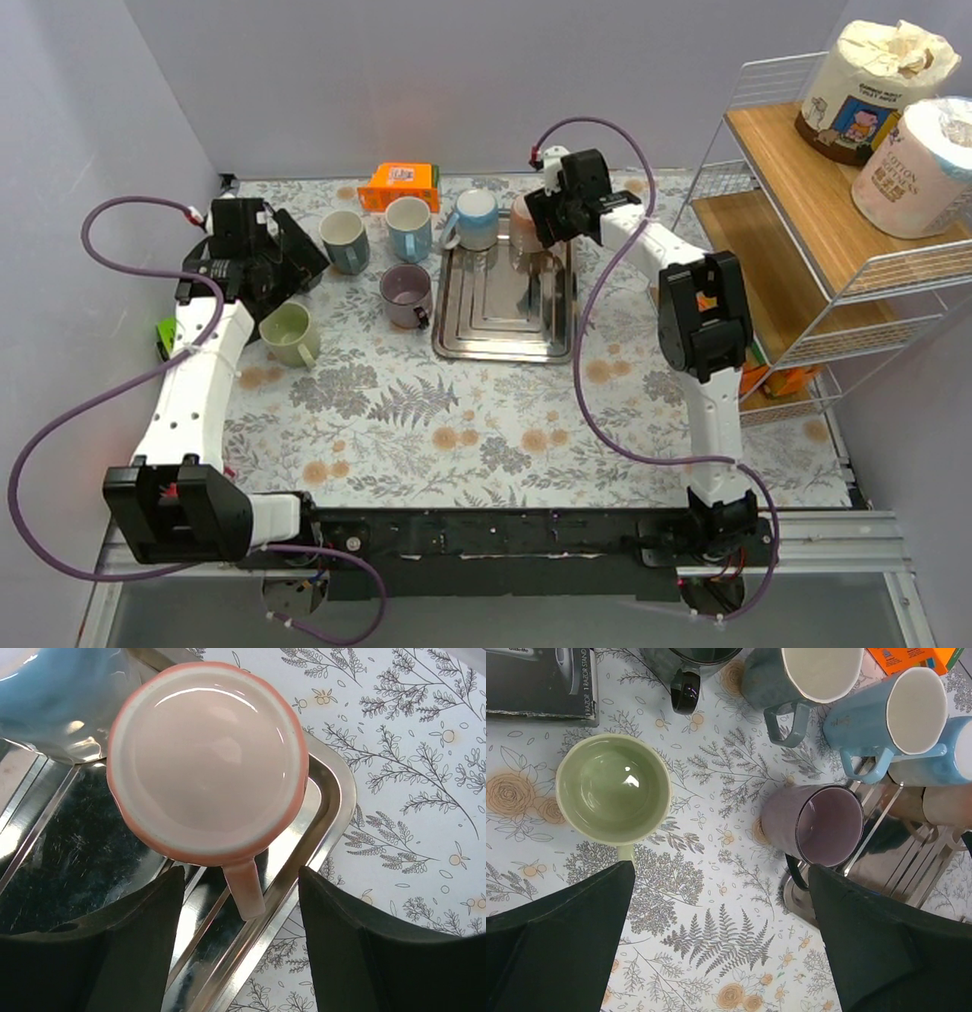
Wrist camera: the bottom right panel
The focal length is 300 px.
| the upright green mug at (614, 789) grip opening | 3.4 inches |
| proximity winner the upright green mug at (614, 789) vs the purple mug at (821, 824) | The upright green mug |
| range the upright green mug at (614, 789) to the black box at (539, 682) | 4.4 inches |
